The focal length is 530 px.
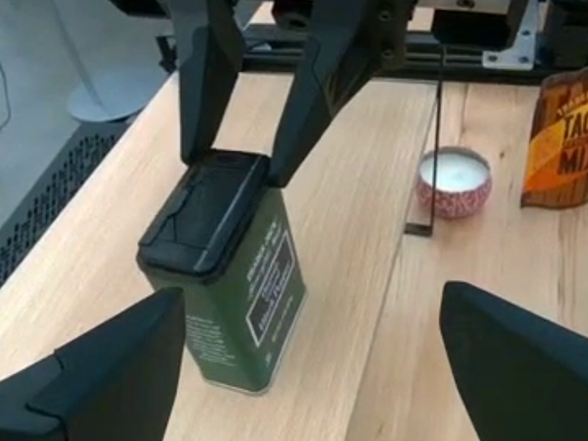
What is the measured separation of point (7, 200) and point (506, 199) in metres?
1.686

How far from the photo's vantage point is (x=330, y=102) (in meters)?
0.193

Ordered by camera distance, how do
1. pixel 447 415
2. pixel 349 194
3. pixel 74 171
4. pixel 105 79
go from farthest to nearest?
pixel 105 79
pixel 74 171
pixel 447 415
pixel 349 194

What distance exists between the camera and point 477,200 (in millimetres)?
442

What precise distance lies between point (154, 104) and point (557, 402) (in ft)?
1.164

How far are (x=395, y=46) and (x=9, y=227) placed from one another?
712mm

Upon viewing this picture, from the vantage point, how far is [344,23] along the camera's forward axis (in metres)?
0.184

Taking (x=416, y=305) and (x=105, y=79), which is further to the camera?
(x=105, y=79)

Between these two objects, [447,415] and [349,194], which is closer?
[349,194]

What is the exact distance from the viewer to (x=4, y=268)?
69.6cm

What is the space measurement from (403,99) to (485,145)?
21.0 centimetres

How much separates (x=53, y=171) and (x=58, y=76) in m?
1.633

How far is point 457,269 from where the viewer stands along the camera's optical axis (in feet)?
1.393

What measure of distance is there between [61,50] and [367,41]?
2.565m

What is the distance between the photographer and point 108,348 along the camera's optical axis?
0.074 m

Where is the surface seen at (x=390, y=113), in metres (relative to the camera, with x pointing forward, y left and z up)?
(0.333, -0.060, 0.066)

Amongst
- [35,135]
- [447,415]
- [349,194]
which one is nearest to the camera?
[349,194]

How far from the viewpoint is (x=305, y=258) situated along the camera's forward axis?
266 mm

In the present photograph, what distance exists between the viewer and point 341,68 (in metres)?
0.190

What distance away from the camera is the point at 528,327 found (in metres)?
0.084

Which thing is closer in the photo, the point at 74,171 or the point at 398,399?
the point at 398,399

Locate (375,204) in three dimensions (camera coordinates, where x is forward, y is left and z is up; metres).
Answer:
(0.283, -0.043, 0.009)

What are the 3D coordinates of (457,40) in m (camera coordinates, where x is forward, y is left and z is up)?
(0.220, -0.067, 0.074)
